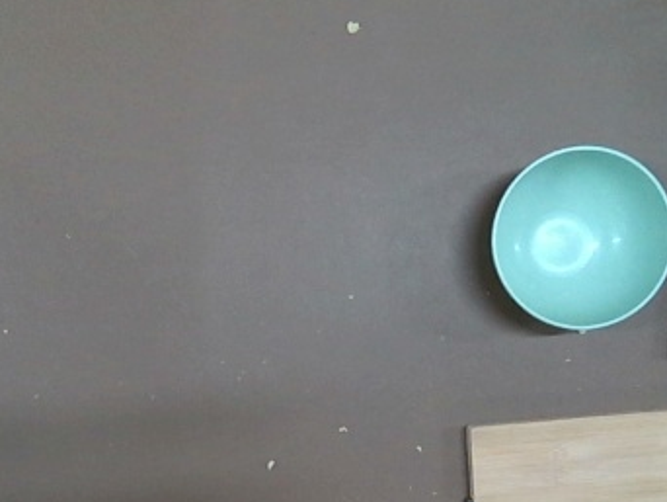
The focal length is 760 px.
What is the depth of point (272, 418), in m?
0.626
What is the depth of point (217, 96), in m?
0.608
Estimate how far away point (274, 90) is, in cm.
60.6
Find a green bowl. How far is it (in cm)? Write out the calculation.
Pixel: (584, 233)
Edges: (584, 147), (584, 329)
Span in pixels = 329 − 147 = 182 px
Actual span ≈ 13.4 cm
Distance = focal length × actual span ÷ span in pixels = 760 × 13.4 ÷ 182 = 56.0 cm
